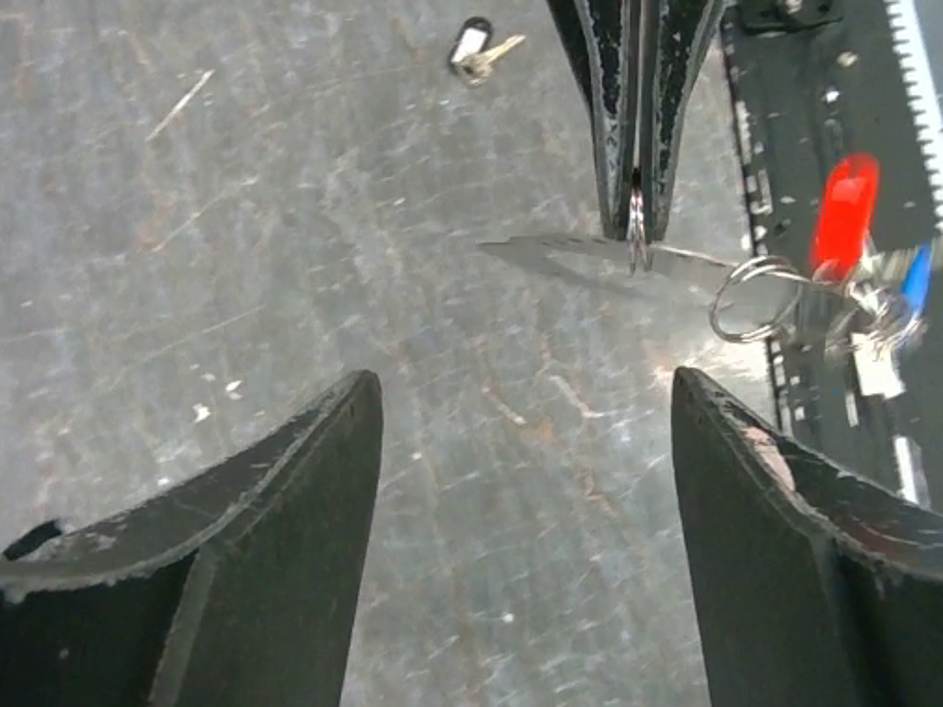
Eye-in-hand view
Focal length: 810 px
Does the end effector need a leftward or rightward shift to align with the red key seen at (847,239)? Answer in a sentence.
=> Relative to the end effector, the red key seen at (847,239) falls on the right.
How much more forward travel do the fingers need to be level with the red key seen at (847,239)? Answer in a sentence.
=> Moving straight along its axis, the tool tip reaches the level of the red key seen at (847,239) after 9.9 inches.
